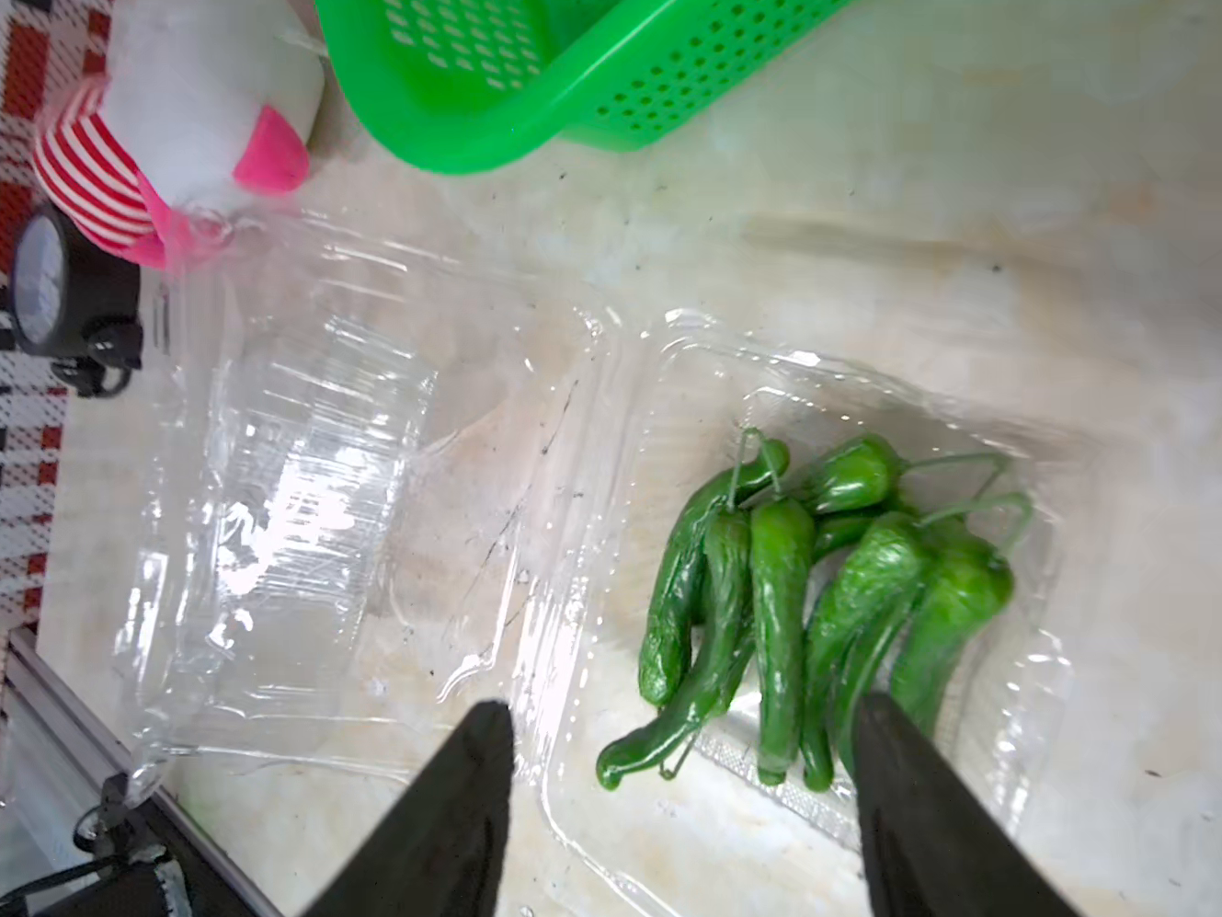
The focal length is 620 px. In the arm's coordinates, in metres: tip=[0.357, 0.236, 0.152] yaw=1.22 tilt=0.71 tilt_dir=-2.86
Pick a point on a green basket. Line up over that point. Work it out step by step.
Green basket: at (506, 31)
Spot straight below the gripper: (830, 613)
Gap right in the image ≈ -0.135 m
Gap up in the image ≈ 0.216 m
Image right, in the arm's axes = (cos(yaw), sin(yaw)) = (cos(1.22), sin(1.22)) = (0.344, 0.939)
Image up, in the arm's axes = (-sin(yaw), cos(yaw)) = (-0.939, 0.344)
Move = gap right × image right + gap up × image up = -0.135 × (0.344, 0.939) + 0.216 × (-0.939, 0.344) = (-0.249, -0.052) m
Target = tip + move = (0.357, 0.236) + (-0.249, -0.052) = (0.108, 0.184) m
Distance to move = √((-0.249)² + (-0.052)²) = 0.254 m
Lined up before the move (within 0.02 m)? 0.254 ≥ 0.02, so no
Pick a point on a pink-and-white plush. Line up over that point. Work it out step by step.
Pink-and-white plush: at (175, 139)
Spot straight below the gripper: (830, 613)
Gap right in the image ≈ -0.314 m
Gap up in the image ≈ 0.192 m
Image right, in the arm's axes = (cos(yaw), sin(yaw)) = (cos(1.22), sin(1.22)) = (0.344, 0.939)
Image up, in the arm's axes = (-sin(yaw), cos(yaw)) = (-0.939, 0.344)
Move = gap right × image right + gap up × image up = -0.314 × (0.344, 0.939) + 0.192 × (-0.939, 0.344) = (-0.288, -0.229) m
Target = tip + move = (0.357, 0.236) + (-0.288, -0.229) = (0.069, 0.007) m
Distance to move = √((-0.288)² + (-0.229)²) = 0.368 m
Lined up before the move (within 0.02 m)? 0.368 ≥ 0.02, so no
